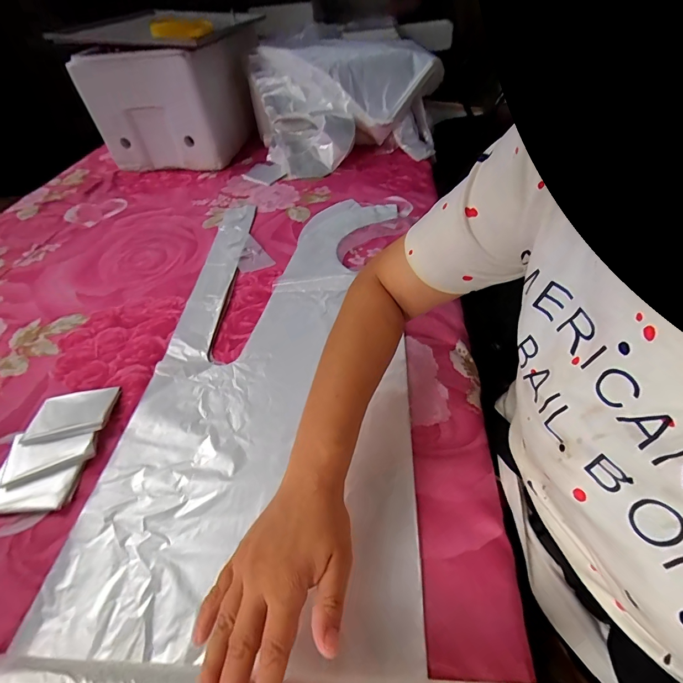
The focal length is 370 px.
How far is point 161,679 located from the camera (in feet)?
0.78

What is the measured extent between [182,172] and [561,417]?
93.1cm

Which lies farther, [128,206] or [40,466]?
[128,206]

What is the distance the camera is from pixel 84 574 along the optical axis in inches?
12.17

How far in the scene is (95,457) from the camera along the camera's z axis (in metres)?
0.38

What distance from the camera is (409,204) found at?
712 mm

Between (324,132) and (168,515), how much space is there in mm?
796

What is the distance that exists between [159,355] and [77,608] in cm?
27.1

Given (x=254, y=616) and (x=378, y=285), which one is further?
(x=378, y=285)

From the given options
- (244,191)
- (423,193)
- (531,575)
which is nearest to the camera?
(531,575)

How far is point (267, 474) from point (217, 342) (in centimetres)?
20.9

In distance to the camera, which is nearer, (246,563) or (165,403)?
(246,563)

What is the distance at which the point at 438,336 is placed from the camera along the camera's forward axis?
47.4cm

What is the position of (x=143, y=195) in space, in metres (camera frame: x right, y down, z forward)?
(-0.430, -0.317, 0.804)

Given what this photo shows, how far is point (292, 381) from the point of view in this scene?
1.451ft

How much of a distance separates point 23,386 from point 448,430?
0.51 meters

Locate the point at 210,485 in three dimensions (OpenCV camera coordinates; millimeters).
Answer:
(-125, 138, 355)

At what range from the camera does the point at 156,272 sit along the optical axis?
611mm

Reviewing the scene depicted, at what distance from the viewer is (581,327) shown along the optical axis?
237mm

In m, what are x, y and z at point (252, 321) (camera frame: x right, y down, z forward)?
(-0.126, -0.028, 0.522)

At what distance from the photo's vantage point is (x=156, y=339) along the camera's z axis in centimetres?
49.8

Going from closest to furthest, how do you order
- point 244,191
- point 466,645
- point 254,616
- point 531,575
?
point 254,616 < point 466,645 < point 531,575 < point 244,191

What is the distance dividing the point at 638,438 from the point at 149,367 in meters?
0.48
